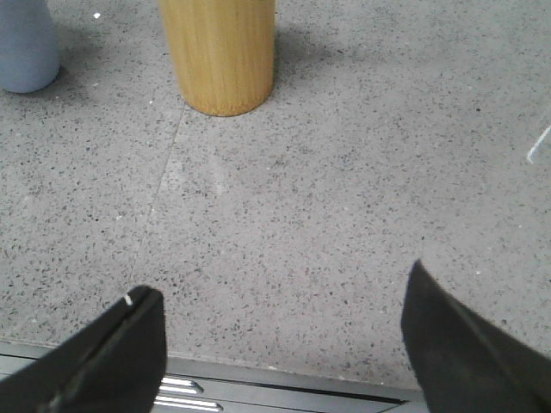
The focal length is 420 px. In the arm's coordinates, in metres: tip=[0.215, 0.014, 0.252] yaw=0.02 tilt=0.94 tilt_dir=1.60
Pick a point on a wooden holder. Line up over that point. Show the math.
Wooden holder: at (220, 39)
Where the gripper would land: (287, 396)
Gap right in the picture ≈ -0.038 m
Gap up in the picture ≈ 0.200 m
Picture right, in the arm's axes = (cos(yaw), sin(yaw)) = (cos(0.02), sin(0.02)) = (1.000, 0.020)
Picture up, in the arm's axes = (-sin(yaw), cos(yaw)) = (-0.020, 1.000)
Move = gap right × picture right + gap up × picture up = -0.038 × (1.000, 0.020) + 0.200 × (-0.020, 1.000) = (-0.042, 0.199) m
New position = tip + move = (0.215, 0.014) + (-0.042, 0.199) = (0.173, 0.213) m
Length of the move = √((-0.042)² + 0.199²) = 0.203 m
Lined up to begin with (within 0.02 m)? 0.203 ≥ 0.02, so no
